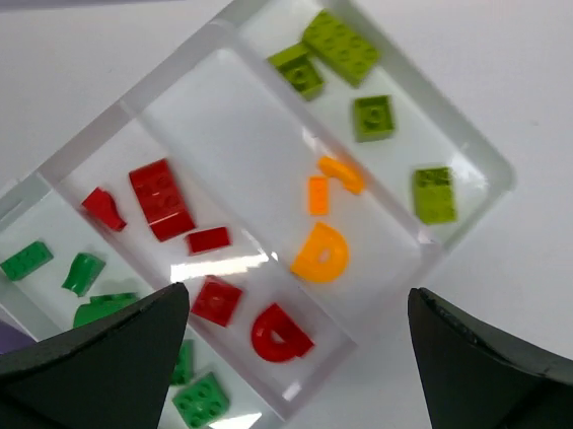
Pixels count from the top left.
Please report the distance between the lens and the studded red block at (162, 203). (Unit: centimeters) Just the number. 31.2
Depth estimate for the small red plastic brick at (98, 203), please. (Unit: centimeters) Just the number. 30.9
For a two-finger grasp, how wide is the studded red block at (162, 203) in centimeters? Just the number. 3.1
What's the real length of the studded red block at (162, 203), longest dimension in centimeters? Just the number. 6.0
